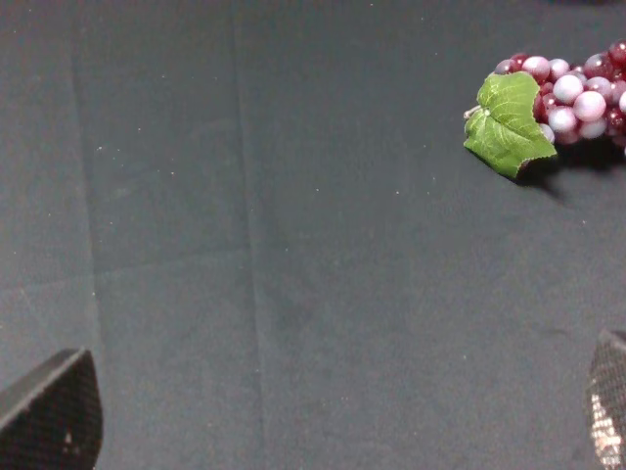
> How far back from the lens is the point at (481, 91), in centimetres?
40 centimetres
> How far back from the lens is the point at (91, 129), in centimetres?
43 centimetres
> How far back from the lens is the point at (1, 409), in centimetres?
10 centimetres
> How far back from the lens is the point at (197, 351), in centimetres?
35 centimetres
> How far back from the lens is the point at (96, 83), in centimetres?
45 centimetres
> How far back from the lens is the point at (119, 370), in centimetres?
34 centimetres
